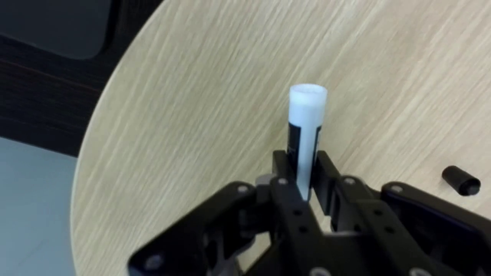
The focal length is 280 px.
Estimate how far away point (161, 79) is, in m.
0.208
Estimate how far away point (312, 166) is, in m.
0.158
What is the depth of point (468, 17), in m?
0.196
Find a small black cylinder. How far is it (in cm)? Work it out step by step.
Pixel: (460, 179)
Opposite edges: (455, 190), (466, 172)
Apparent size = sqrt((466 - 455)^2 + (190 - 172)^2) = 21 px
Actual size ≈ 1.8 cm
Depth = focal length * actual size / apparent size = 280 * 1.8 / 21 = 24.0 cm
